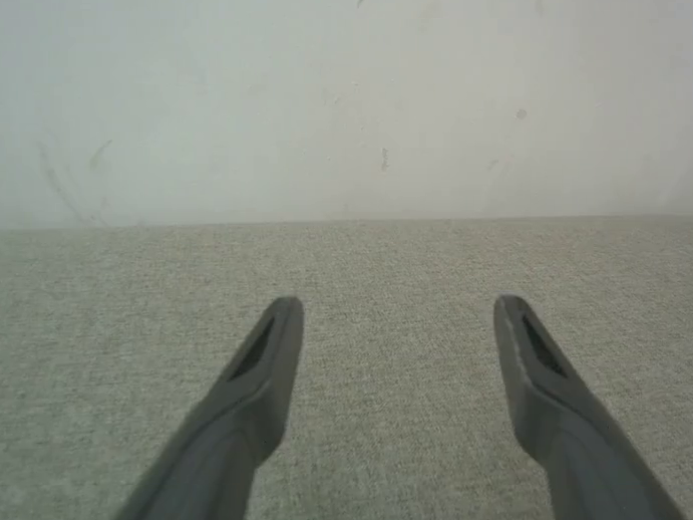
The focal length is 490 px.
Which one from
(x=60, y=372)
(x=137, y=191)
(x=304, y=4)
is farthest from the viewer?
(x=137, y=191)

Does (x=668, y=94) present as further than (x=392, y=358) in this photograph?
Yes

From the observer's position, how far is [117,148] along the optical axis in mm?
401

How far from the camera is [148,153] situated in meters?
0.407

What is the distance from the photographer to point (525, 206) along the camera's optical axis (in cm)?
48.7

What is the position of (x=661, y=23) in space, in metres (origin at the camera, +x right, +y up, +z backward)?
(0.280, 0.212, -0.397)

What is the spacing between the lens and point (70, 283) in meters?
0.259

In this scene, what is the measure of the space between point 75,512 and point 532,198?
0.445m

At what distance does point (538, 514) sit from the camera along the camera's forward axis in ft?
0.473

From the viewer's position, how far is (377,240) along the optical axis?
299 millimetres

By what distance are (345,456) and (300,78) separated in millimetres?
305

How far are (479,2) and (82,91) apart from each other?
304mm

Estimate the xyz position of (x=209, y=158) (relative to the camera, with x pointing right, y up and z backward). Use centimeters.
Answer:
(-11.1, 8.3, -41.6)

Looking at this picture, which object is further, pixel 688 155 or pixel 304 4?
pixel 688 155

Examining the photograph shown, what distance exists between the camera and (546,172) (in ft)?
1.535

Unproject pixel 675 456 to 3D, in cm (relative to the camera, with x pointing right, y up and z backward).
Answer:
(11.4, -6.9, -15.9)

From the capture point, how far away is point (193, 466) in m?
0.070

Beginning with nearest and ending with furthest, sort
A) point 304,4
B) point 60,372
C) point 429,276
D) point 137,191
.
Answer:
point 60,372 → point 429,276 → point 304,4 → point 137,191

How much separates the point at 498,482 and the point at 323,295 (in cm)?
12.1

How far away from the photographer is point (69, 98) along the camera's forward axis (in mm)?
375

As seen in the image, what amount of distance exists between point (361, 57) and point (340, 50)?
0.018 meters

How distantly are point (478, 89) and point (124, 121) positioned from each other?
28.3 cm

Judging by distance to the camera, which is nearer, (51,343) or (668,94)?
(51,343)
